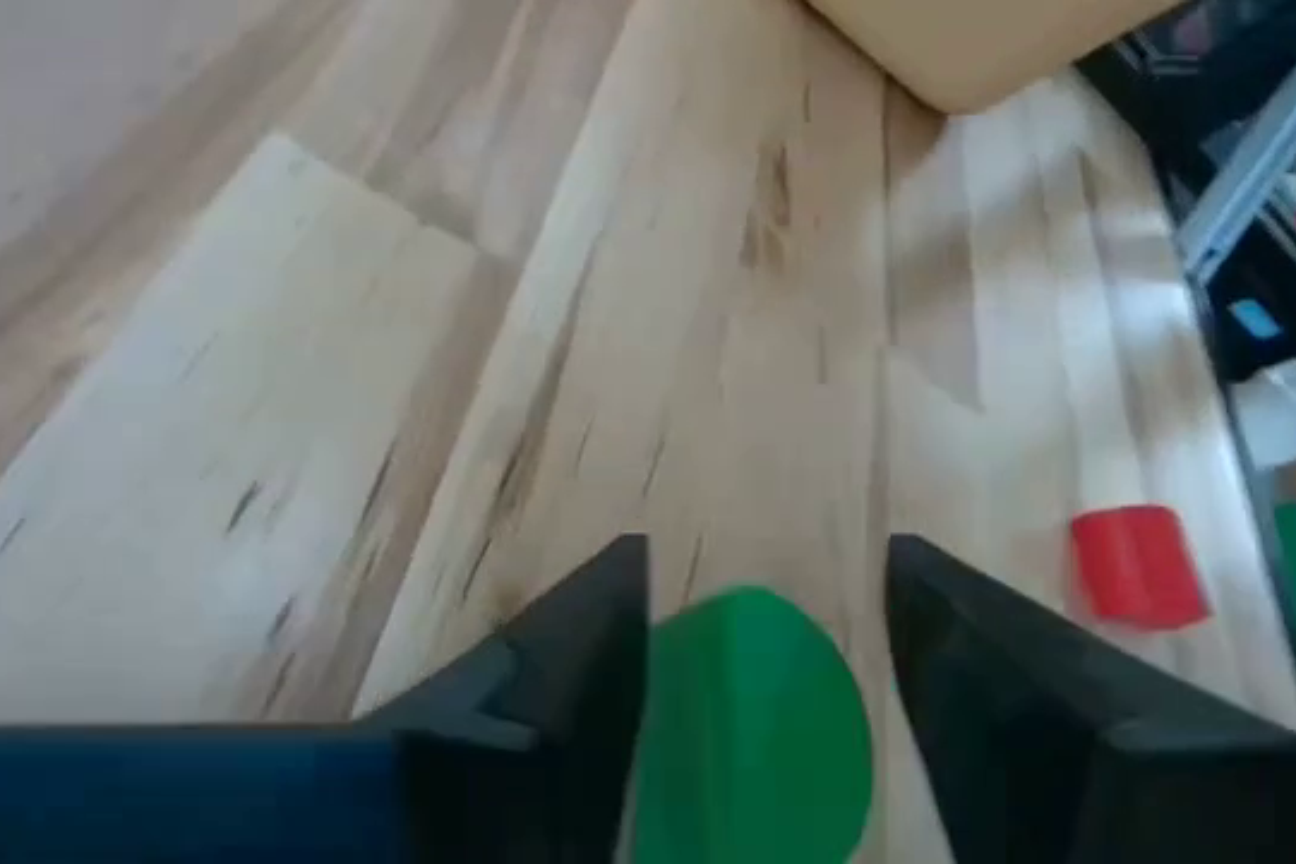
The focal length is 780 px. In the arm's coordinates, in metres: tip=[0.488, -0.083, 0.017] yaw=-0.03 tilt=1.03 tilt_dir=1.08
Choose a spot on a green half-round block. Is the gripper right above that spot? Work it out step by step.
Green half-round block: pixel (754, 733)
Where the gripper would land: (672, 620)
Gap right in the picture ≈ -0.005 m, ignoring height (the point only appears right of the landing spot because of the viewpoint)
Gap up in the picture ≈ -0.022 m
Picture right, in the arm's axes = (cos(yaw), sin(yaw)) = (cos(-0.03), sin(-0.03)) = (1.000, -0.030)
Picture up, in the arm's axes = (-sin(yaw), cos(yaw)) = (0.030, 1.000)
Move = gap right × picture right + gap up × picture up = -0.005 × (1.000, -0.030) + (-0.022) × (0.030, 1.000) = (-0.006, -0.022) m
Goal = tip + move = (0.488, -0.083) + (-0.006, -0.022) = (0.482, -0.105) m
Length of the move = √((-0.006)² + (-0.022)²) = 0.023 m
Lined up (within 0.02 m)? 0.023 ≥ 0.02, so no
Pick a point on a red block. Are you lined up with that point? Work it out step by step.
Red block: pixel (1138, 577)
Where the gripper would land: (672, 620)
Gap right in the picture ≈ 0.143 m
Gap up in the picture ≈ 0.034 m
Picture right, in the arm's axes = (cos(yaw), sin(yaw)) = (cos(-0.03), sin(-0.03)) = (1.000, -0.030)
Picture up, in the arm's axes = (-sin(yaw), cos(yaw)) = (0.030, 1.000)
Move = gap right × picture right + gap up × picture up = 0.143 × (1.000, -0.030) + 0.034 × (0.030, 1.000) = (0.144, 0.030) m
Goal = tip + move = (0.488, -0.083) + (0.144, 0.030) = (0.632, -0.053) m
Length of the move = √(0.144² + 0.030²) = 0.147 m
Lined up (within 0.02 m)? 0.147 ≥ 0.02, so no
